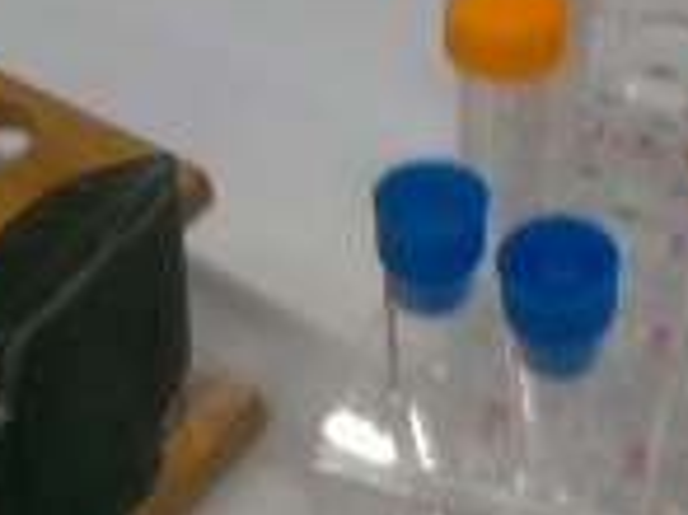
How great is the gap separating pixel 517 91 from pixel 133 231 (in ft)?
0.331

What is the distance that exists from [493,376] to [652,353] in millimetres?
29

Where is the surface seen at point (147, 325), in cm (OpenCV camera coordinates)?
(-1.6, 0.5, 8.6)

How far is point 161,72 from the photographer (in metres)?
0.356

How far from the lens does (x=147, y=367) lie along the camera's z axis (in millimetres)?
88

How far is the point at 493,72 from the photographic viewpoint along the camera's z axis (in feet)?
0.544

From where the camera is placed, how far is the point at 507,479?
0.164m

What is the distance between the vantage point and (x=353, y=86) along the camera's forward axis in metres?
0.343

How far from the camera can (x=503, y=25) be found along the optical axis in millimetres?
161

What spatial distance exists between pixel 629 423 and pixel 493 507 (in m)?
0.028

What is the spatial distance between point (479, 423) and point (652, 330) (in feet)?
0.120

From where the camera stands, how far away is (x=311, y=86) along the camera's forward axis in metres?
0.345

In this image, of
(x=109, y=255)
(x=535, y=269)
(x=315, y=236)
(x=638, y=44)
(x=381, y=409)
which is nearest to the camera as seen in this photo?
(x=109, y=255)

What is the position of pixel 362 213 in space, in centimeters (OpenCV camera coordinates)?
(0.6, -1.4, 30.4)

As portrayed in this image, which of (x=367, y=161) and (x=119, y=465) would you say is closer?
(x=119, y=465)

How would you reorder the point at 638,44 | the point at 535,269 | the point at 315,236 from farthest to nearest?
the point at 315,236 → the point at 638,44 → the point at 535,269

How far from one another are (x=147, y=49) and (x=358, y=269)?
13.1 centimetres

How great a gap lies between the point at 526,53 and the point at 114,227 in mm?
99

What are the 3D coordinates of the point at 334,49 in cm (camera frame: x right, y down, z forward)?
(-0.3, -7.4, 35.8)

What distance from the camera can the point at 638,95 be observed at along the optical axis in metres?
0.225

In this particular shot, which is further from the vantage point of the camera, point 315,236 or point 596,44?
point 315,236

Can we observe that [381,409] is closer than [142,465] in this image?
No

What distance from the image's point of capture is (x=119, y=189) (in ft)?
0.287
